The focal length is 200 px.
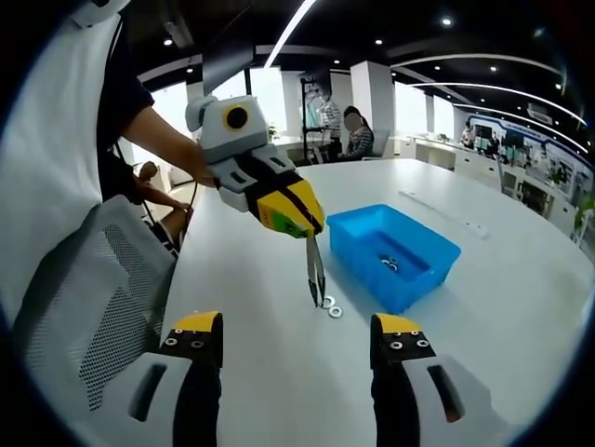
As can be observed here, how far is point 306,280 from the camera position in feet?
0.814

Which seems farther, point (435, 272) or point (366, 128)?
point (366, 128)

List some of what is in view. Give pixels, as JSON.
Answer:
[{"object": "tweezers", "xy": [316, 268]}]

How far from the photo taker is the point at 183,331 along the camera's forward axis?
0.075 metres

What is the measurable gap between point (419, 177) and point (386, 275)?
0.655 m

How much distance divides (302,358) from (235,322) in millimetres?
85

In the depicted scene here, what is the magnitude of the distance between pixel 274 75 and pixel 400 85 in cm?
320.8

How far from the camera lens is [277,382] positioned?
132 millimetres

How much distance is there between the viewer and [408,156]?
2.691 meters

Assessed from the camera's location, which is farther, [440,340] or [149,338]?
[149,338]

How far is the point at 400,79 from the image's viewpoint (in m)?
3.607

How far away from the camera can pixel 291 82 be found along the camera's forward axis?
3.542 metres

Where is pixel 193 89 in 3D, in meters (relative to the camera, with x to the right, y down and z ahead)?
(-2.302, -3.013, 3.072)

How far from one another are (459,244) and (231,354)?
392 millimetres

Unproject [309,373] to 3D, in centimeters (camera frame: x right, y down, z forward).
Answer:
(0.9, 12.9, 13.9)

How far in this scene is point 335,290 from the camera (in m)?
0.229

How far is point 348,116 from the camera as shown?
2044 mm

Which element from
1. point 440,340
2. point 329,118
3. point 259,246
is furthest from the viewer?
point 329,118
